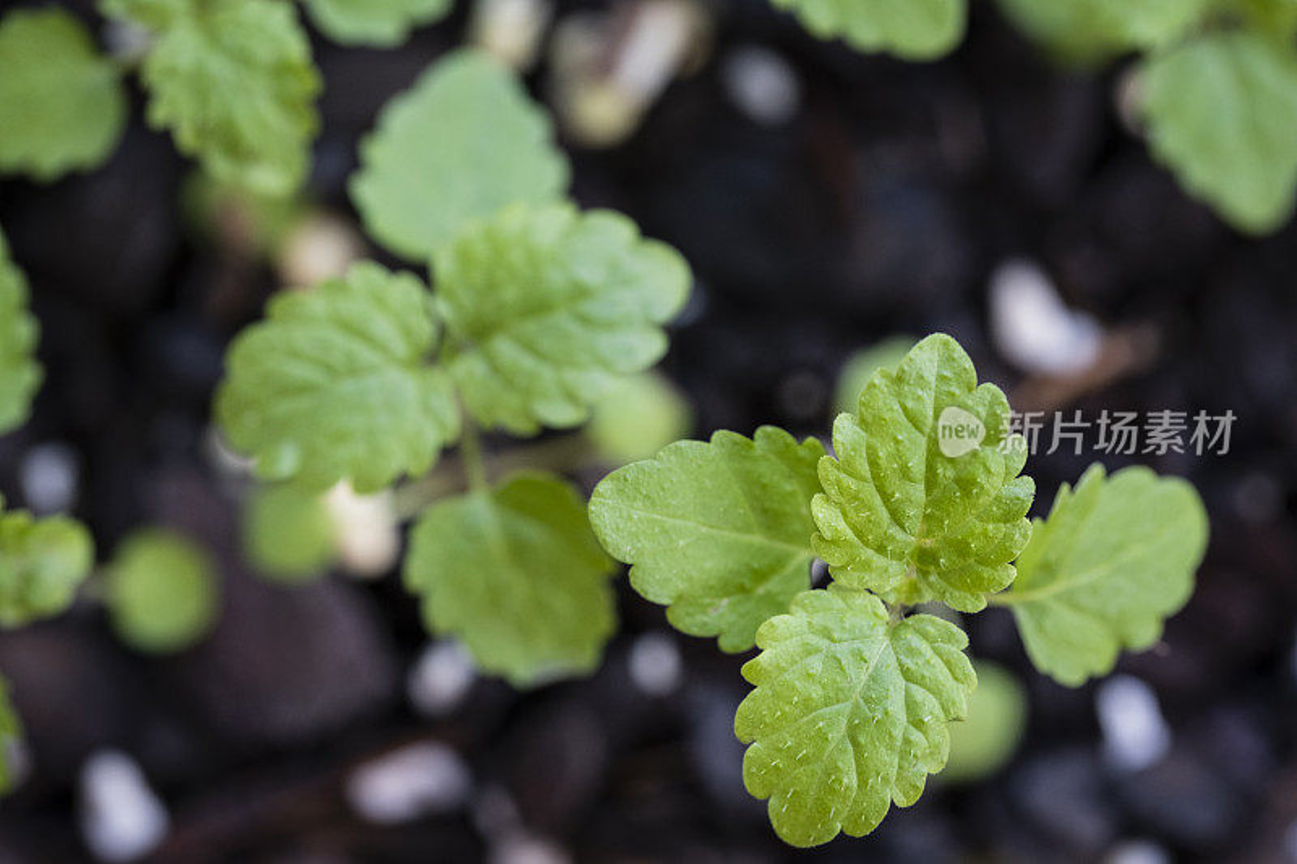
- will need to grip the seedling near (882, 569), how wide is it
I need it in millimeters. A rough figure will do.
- Approximately 19 millimetres.
